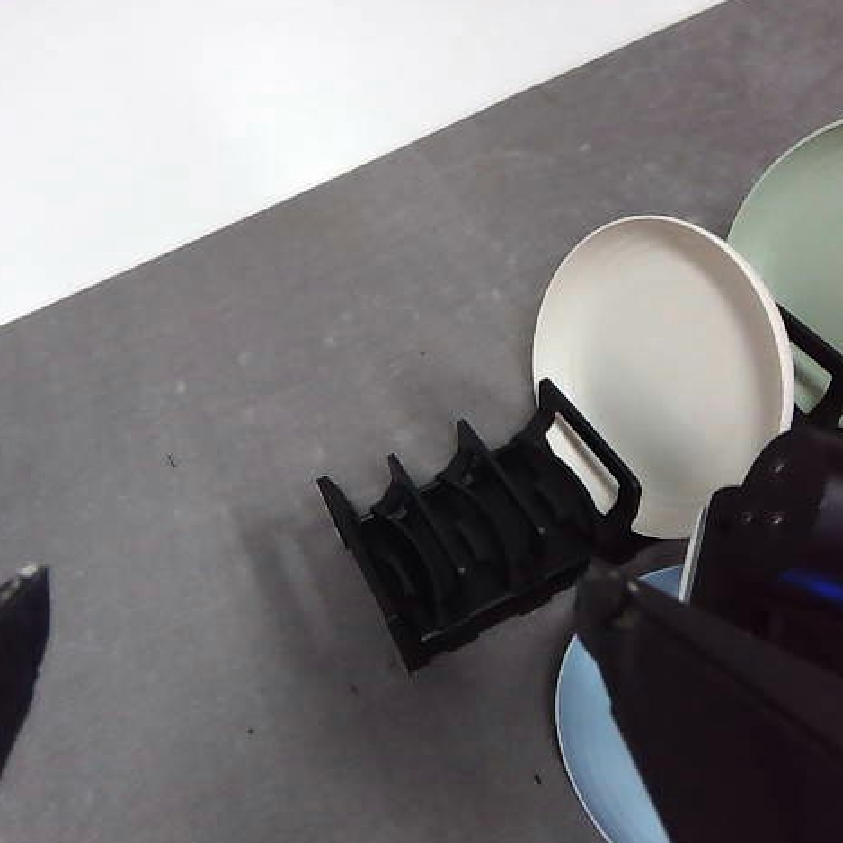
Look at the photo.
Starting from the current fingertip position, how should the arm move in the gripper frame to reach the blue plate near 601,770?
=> Move the gripper 16.3 cm right, 27.9 cm down and 25.7 cm forward.
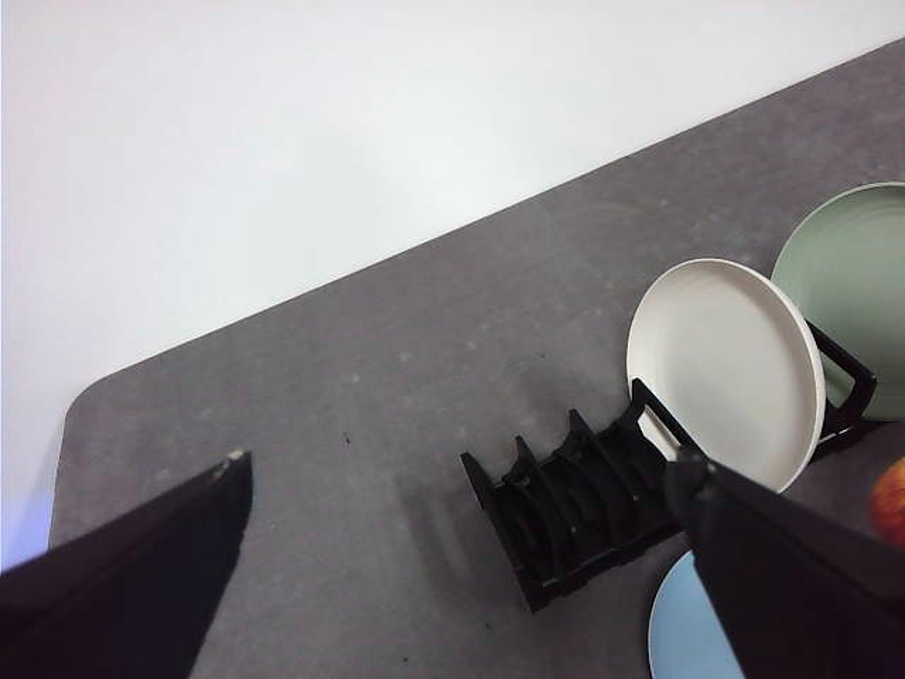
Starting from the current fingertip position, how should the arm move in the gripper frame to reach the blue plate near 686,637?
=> Move the gripper 17.0 cm right, 31.2 cm down and 26.7 cm forward.
